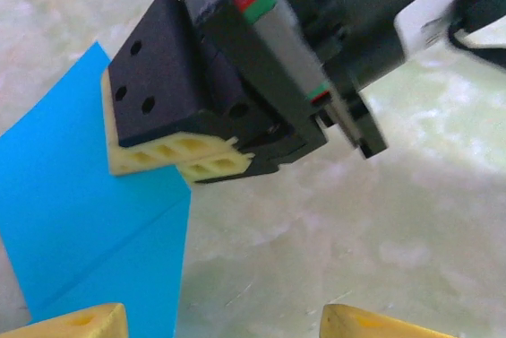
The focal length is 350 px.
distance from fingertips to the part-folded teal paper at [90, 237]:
3.0 inches.
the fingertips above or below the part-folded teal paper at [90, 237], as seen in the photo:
Below.
